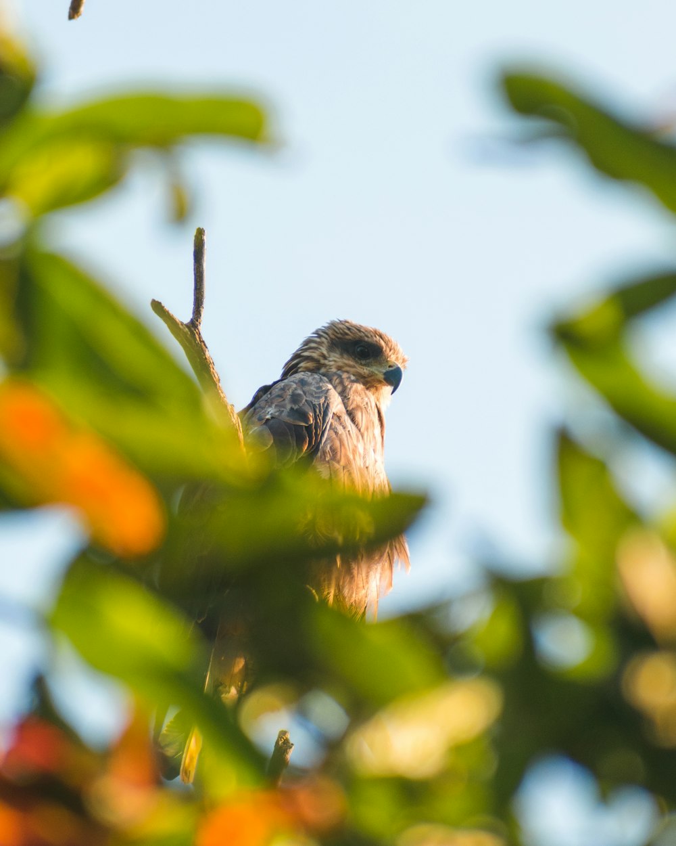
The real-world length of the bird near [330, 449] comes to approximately 0.60 m.
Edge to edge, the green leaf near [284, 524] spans 0.05 m.
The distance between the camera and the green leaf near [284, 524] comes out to 0.81 m.
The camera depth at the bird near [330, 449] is 1.88 m.
